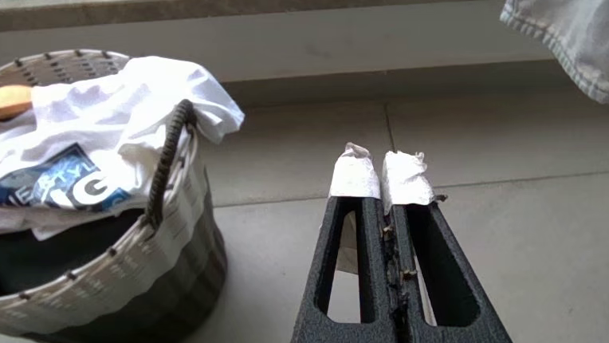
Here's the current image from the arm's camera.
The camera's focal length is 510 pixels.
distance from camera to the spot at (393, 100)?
That's 107.7 cm.
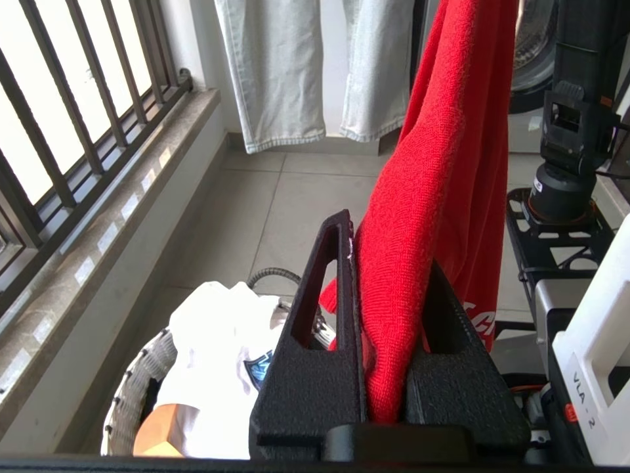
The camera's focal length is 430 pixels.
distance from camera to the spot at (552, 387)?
That's 53.3 cm.
